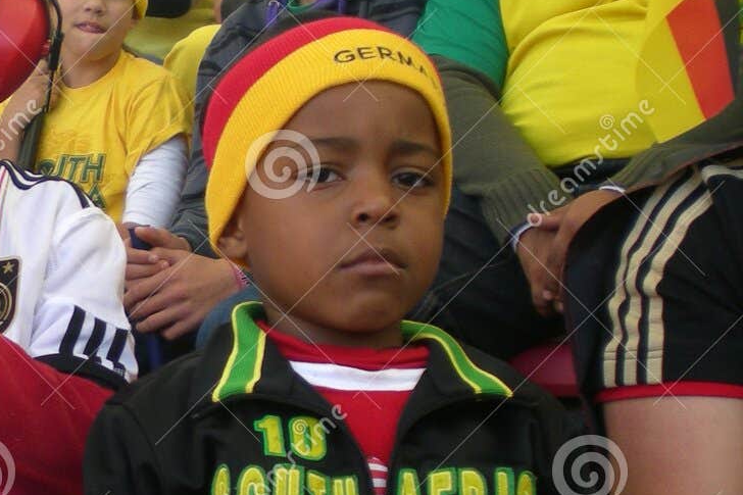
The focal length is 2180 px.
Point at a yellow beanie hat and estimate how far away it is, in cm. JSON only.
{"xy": [293, 87], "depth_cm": 144.7}
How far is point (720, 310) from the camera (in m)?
1.408
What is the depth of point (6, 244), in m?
1.528
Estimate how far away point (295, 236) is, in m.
1.413
